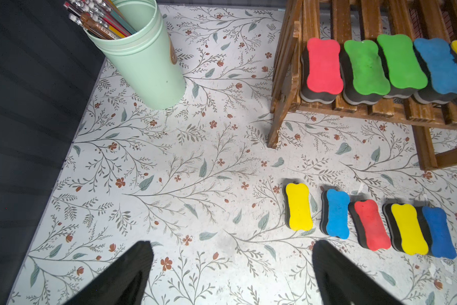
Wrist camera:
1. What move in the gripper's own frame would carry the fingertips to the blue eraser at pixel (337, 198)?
Right by 7.2 inches, down by 4.2 inches, forward by 6.3 inches
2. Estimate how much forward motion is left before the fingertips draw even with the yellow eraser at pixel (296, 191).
6.7 inches
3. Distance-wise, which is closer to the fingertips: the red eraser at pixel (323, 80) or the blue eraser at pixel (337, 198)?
The red eraser
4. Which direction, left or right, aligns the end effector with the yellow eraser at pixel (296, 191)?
Right
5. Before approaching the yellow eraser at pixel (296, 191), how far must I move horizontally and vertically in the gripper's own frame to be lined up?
Right by 4.5 inches, down by 3.9 inches
